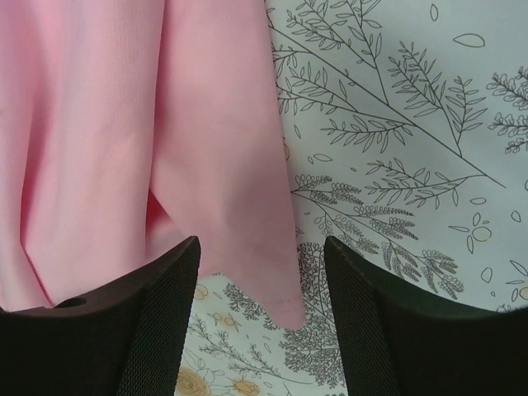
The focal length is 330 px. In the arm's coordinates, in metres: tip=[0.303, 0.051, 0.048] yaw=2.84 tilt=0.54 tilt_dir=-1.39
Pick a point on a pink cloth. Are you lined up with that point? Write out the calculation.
Pink cloth: pixel (142, 136)
Going straight down, the gripper lands at: (274, 221)
Offset right in the image ≈ -0.066 m
Offset up in the image ≈ 0.043 m
Image right, in the arm's axes = (cos(yaw), sin(yaw)) = (cos(2.84), sin(2.84)) = (-0.955, 0.297)
Image up, in the arm's axes = (-sin(yaw), cos(yaw)) = (-0.297, -0.955)
Move = offset right × image right + offset up × image up = -0.066 × (-0.955, 0.297) + 0.043 × (-0.297, -0.955) = (0.050, -0.061) m
Target = tip + move = (0.303, 0.051) + (0.050, -0.061) = (0.353, -0.010) m
Distance to move = √(0.050² + (-0.061)²) = 0.079 m
Lined up (within 0.02 m)? 0.079 ≥ 0.02, so no
